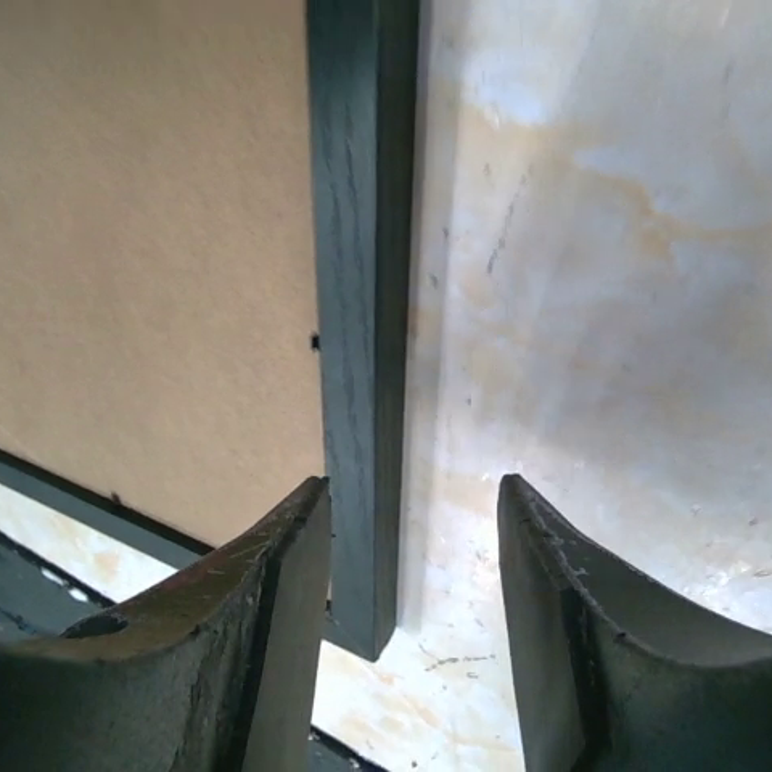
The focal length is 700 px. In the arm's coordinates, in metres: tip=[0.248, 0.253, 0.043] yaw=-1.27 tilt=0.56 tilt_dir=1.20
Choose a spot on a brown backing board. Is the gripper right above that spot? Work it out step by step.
Brown backing board: pixel (79, 317)
Spot straight below the gripper: (464, 426)
Error right in the picture ≈ -0.120 m
Error up in the picture ≈ 0.007 m
Picture right, in the arm's axes = (cos(yaw), sin(yaw)) = (cos(-1.27), sin(-1.27)) = (0.296, -0.955)
Picture up, in the arm's axes = (-sin(yaw), cos(yaw)) = (0.955, 0.296)
Move = error right * picture right + error up * picture up = -0.120 * (0.296, -0.955) + 0.007 * (0.955, 0.296) = (-0.029, 0.117) m
New position = tip + move = (0.248, 0.253) + (-0.029, 0.117) = (0.219, 0.370) m
Distance to move = sqrt((-0.029)^2 + 0.117^2) = 0.121 m
Lined up (within 0.02 m)? 0.121 >= 0.02, so no
